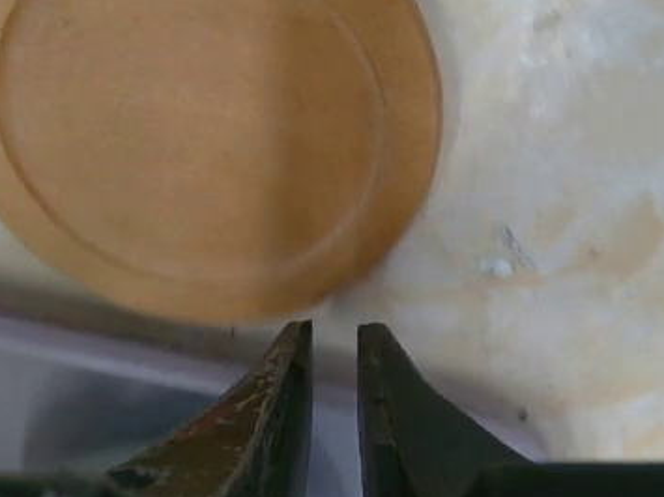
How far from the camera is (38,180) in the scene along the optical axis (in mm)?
143

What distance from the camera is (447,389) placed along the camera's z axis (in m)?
0.171

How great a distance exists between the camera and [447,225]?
0.482 feet

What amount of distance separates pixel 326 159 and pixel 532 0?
0.045 meters

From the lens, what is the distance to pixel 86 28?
12.7cm

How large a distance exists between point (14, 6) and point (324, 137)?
0.187 ft

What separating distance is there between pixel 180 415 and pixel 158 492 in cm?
14.1

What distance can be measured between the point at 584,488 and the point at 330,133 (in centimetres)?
10.6

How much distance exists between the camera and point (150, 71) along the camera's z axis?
0.132 m

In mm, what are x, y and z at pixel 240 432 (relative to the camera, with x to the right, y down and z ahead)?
(-11, 22, 87)

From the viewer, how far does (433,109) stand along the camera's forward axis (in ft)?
0.420

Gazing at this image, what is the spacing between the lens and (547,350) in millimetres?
163

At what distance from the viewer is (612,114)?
0.132 meters

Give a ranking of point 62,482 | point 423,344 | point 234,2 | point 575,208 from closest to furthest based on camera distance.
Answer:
point 62,482, point 234,2, point 575,208, point 423,344

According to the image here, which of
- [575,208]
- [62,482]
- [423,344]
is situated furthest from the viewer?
[423,344]

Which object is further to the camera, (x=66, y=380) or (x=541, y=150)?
(x=66, y=380)

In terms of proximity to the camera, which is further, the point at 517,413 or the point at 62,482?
the point at 517,413

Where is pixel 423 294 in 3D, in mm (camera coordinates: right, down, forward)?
(20, 10, 156)

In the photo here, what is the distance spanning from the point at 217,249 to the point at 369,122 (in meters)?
0.041

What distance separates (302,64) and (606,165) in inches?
2.39

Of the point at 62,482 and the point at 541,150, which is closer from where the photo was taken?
the point at 62,482

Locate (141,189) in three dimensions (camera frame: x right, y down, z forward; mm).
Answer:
(-37, -12, 144)

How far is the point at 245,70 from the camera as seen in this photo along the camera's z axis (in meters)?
0.129
